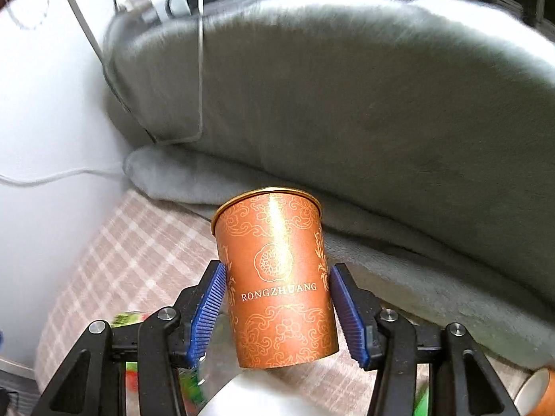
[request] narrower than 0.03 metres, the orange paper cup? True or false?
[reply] False.
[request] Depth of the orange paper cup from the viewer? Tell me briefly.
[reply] Around 0.10 metres.
